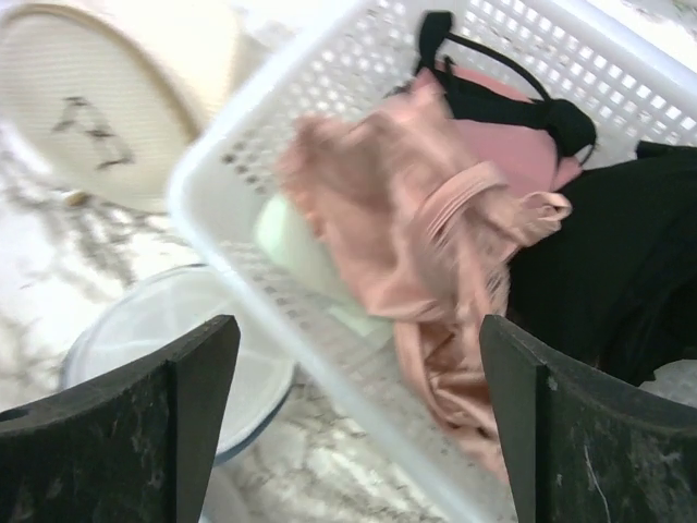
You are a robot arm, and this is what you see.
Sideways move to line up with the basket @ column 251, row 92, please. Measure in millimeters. left by 70 mm
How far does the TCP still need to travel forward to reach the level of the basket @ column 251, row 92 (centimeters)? 18.8 cm
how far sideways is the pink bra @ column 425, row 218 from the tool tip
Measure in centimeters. right by 3.1 cm
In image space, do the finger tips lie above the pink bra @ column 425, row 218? no
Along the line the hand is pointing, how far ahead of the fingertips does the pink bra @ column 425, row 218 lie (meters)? 0.087 m
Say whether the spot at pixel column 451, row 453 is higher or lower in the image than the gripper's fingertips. lower
